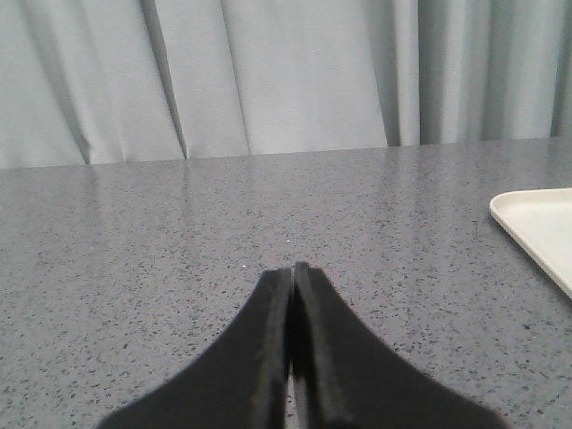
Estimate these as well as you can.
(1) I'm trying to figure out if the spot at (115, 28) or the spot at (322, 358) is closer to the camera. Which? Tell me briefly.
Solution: The closer one is the spot at (322, 358).
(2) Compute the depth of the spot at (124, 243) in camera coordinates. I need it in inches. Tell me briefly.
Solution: It's 15.5 inches away.
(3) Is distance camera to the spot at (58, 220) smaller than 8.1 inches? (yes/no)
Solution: No
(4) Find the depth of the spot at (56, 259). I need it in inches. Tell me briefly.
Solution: The depth is 14.8 inches.
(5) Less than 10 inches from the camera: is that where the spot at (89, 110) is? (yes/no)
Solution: No
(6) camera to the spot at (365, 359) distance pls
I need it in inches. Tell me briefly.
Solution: Roughly 3.0 inches from the viewpoint.
